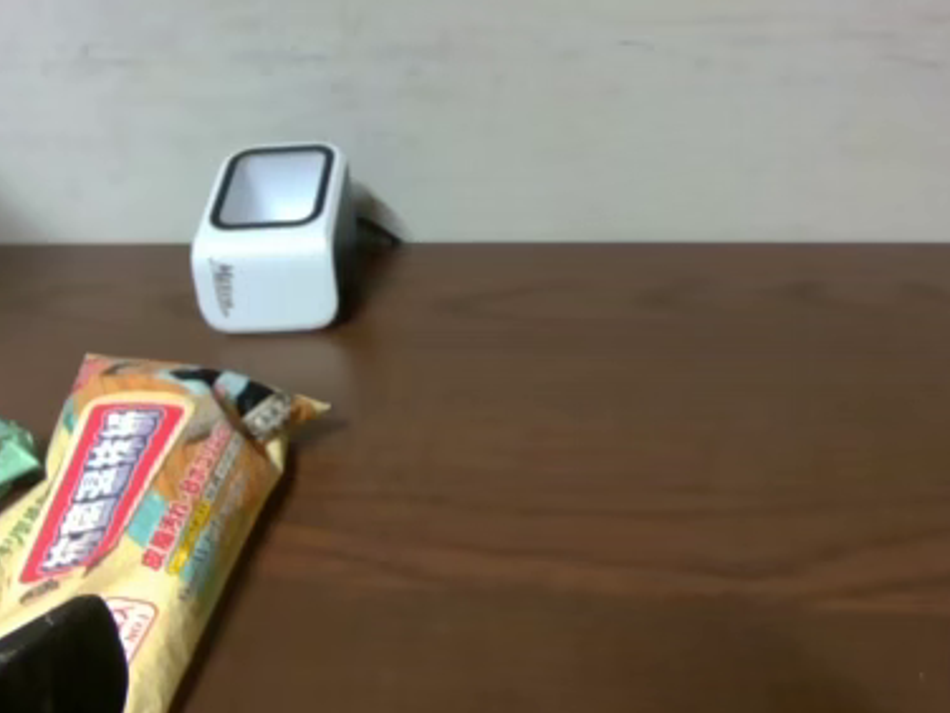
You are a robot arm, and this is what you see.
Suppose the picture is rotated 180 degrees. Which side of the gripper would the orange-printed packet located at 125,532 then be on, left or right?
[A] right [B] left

A

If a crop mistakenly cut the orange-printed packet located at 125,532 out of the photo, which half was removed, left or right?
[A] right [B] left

B

